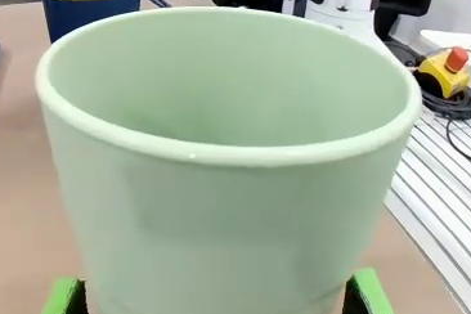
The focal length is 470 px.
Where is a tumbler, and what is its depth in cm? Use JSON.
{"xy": [223, 212], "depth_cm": 7.4}
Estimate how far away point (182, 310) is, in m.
0.09
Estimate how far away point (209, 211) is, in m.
0.07
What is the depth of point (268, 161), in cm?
6.9
